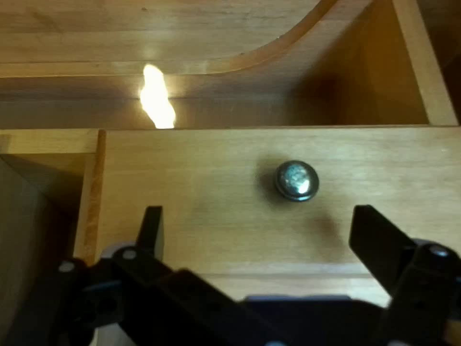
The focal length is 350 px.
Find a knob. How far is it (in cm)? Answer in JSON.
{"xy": [297, 179], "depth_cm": 17.2}
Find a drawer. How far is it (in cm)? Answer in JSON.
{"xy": [25, 197], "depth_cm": 26.4}
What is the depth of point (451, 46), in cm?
32.4
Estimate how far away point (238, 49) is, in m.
0.364
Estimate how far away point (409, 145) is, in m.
0.192
